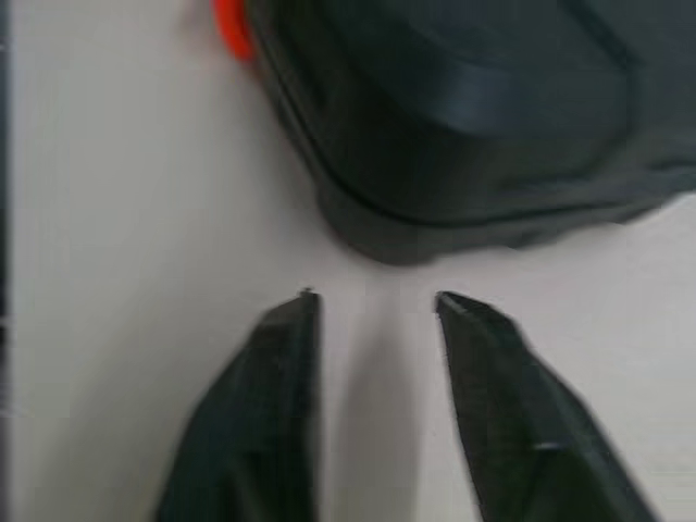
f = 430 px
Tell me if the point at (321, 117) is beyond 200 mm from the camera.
Nope
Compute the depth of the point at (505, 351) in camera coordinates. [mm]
Around 69 mm.
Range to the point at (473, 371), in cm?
I'd estimate 7.8 cm.
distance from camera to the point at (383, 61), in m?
Close to 0.075 m.
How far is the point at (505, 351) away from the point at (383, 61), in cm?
It's about 5.3 cm.
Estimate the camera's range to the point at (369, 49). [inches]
Maybe 3.0 in.
